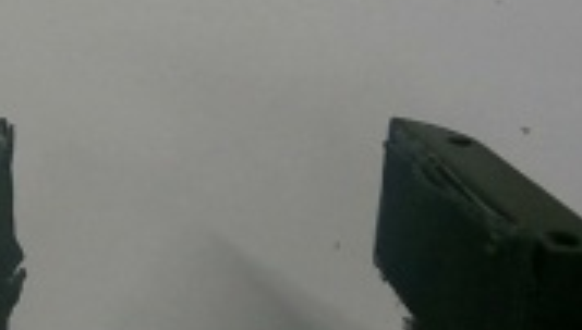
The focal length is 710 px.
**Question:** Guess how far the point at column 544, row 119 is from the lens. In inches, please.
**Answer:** Approximately 6.5 inches.

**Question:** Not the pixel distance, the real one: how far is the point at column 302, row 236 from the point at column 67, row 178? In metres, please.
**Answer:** Estimated: 0.048 metres.

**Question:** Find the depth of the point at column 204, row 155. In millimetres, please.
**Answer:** Estimated at 148 millimetres.

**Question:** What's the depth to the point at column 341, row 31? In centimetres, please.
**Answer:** About 17.4 centimetres.

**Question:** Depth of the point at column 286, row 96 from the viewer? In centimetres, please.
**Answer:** Looks like 16.0 centimetres.

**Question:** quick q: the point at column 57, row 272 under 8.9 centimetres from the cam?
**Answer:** No

